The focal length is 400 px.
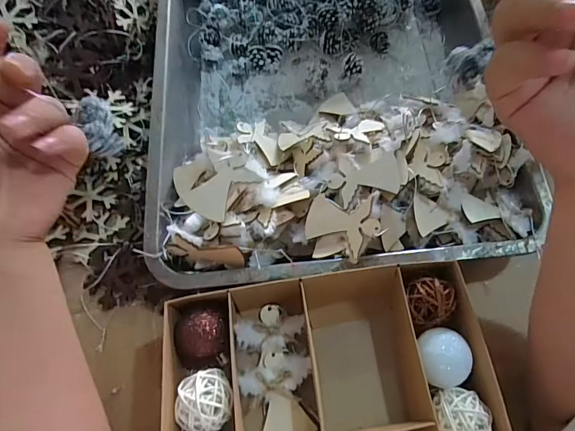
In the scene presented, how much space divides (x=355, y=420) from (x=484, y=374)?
95mm

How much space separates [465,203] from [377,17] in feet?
0.860

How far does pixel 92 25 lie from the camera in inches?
17.24

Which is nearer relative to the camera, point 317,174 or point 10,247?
point 10,247

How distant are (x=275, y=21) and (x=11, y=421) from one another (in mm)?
425

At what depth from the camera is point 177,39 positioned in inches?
17.53

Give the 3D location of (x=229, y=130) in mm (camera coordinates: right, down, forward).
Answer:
(-61, -91, 437)

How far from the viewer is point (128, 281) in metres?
0.366

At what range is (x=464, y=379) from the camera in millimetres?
262

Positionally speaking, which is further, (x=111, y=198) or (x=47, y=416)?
(x=111, y=198)

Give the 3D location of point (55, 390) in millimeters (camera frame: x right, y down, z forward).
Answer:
(-133, 101, 246)

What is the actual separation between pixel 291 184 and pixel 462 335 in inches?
7.23

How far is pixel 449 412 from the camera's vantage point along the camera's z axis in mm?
246

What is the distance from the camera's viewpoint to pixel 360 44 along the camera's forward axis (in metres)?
0.465

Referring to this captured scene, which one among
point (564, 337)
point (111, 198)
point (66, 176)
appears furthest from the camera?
point (111, 198)

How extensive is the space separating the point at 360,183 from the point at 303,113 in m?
0.137

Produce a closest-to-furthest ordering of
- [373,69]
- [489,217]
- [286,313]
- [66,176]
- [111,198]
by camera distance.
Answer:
[66,176], [286,313], [489,217], [111,198], [373,69]

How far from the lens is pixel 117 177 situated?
41.0 cm

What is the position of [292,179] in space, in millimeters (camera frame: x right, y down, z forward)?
(5, -33, 365)

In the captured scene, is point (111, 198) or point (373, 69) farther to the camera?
point (373, 69)

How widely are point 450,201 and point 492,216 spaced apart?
0.129 ft

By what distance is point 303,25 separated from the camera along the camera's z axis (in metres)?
0.458

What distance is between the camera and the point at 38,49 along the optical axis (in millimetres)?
417
